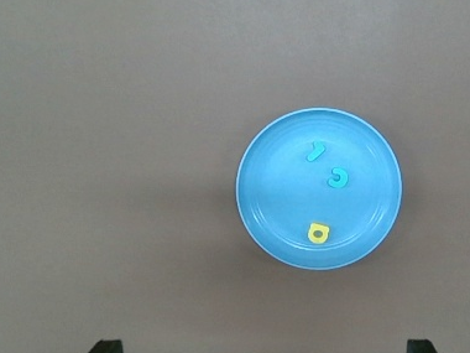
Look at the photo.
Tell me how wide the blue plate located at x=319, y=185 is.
~197 millimetres
